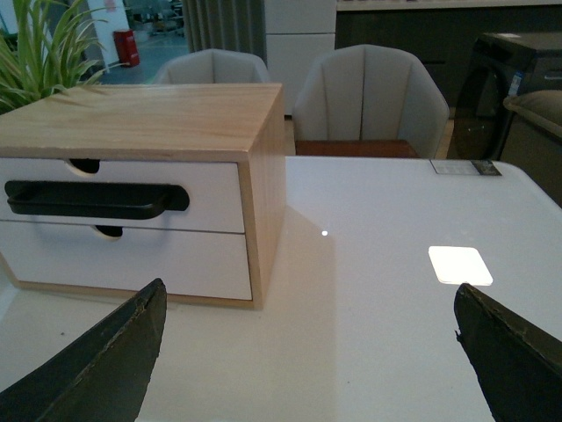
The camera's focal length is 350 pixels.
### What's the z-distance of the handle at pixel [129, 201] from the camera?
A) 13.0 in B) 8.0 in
A) 13.0 in

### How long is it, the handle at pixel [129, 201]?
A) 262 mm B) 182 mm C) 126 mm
B) 182 mm

